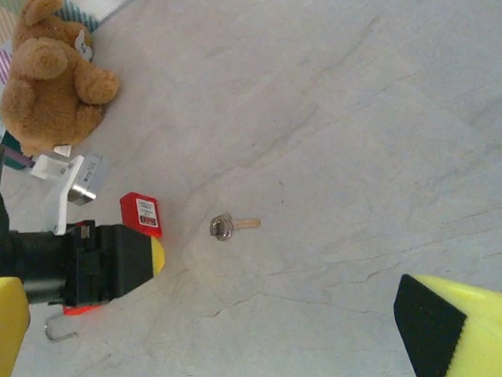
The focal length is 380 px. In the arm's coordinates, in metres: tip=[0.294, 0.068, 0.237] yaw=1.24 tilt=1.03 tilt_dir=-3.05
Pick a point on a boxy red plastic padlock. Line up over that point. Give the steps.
Boxy red plastic padlock: at (139, 209)
Spot straight below the gripper: (395, 316)
Gap right in the picture ≈ -0.225 m
Gap up in the picture ≈ 0.110 m
Picture right, in the arm's axes = (cos(yaw), sin(yaw)) = (cos(1.24), sin(1.24)) = (0.325, 0.946)
Picture up, in the arm's axes = (-sin(yaw), cos(yaw)) = (-0.946, 0.325)
Move = gap right × picture right + gap up × picture up = -0.225 × (0.325, 0.946) + 0.110 × (-0.946, 0.325) = (-0.177, -0.177) m
Target = tip + move = (0.294, 0.068) + (-0.177, -0.177) = (0.117, -0.109) m
Length of the move = √((-0.177)² + (-0.177)²) = 0.250 m
Lined up before the move (within 0.02 m)? 0.250 ≥ 0.02, so no
